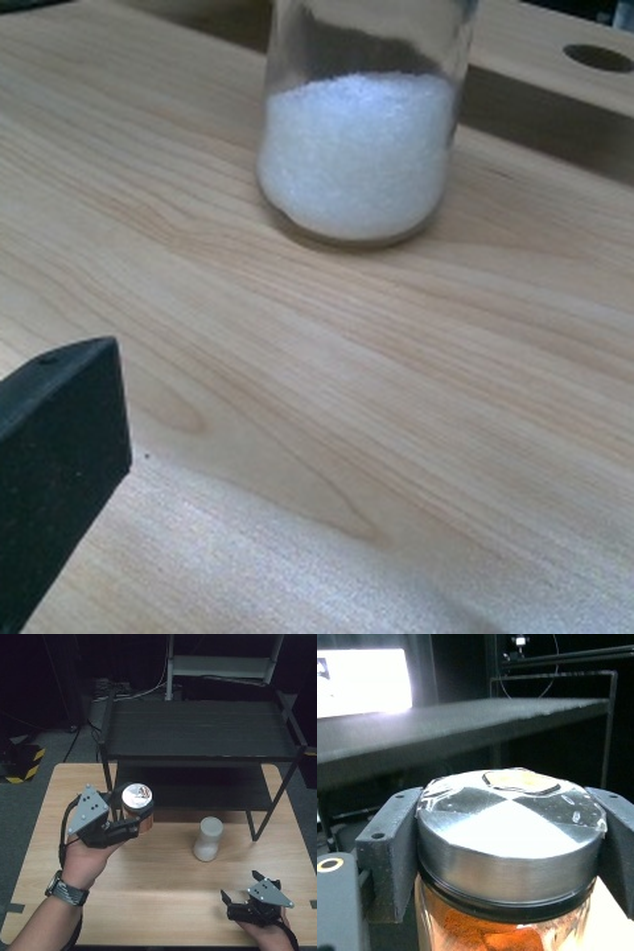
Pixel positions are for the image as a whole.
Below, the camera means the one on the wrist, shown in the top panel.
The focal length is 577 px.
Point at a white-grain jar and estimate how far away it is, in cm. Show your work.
Location: (360, 133)
Edges: (264, 108), (453, 125)
Apparent size = √((453 − 264)² + (125 − 108)²) = 190 px
Real size ≈ 5.1 cm
Depth = focal length × real size ÷ apparent size = 577 × 5.1 ÷ 190 = 15.5 cm
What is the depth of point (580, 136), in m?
0.249
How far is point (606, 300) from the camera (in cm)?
16.9
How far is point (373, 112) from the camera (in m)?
0.141
